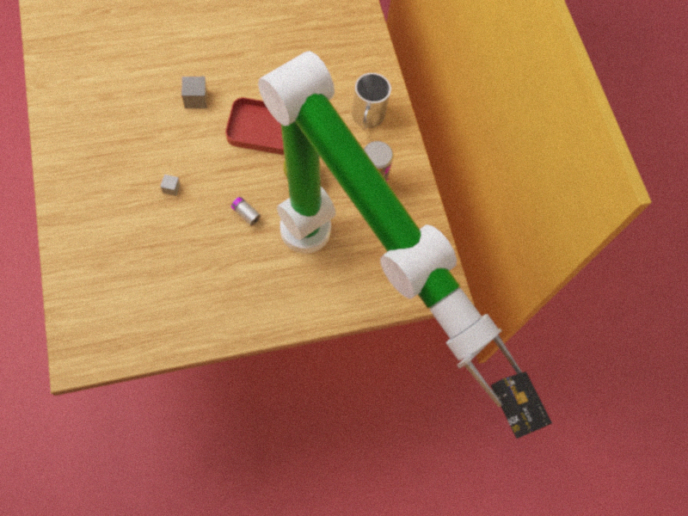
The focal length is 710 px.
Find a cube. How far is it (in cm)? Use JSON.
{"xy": [194, 92], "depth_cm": 160.7}
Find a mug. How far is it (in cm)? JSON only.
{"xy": [371, 92], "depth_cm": 166.4}
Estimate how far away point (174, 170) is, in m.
1.586
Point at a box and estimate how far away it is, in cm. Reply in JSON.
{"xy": [521, 404], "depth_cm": 108.7}
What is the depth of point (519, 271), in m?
1.658
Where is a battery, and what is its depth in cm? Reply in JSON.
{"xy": [246, 211], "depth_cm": 152.5}
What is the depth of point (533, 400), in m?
1.110
